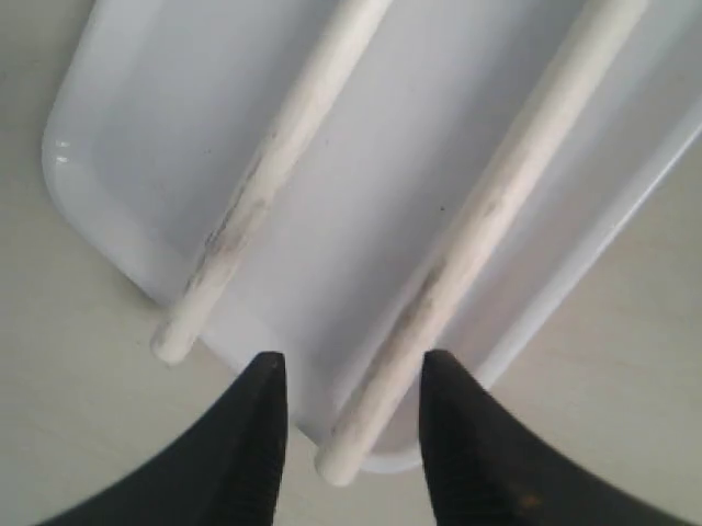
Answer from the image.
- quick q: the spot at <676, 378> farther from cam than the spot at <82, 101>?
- No
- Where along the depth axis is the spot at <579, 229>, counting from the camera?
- 16.0 centimetres
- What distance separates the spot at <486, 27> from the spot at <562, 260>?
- 7.3 centimetres
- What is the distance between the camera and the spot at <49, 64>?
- 22.6 centimetres
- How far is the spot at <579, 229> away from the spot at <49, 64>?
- 21.4 centimetres
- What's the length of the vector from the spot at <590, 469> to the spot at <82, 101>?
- 23.0 centimetres
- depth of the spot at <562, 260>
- 16.4 centimetres
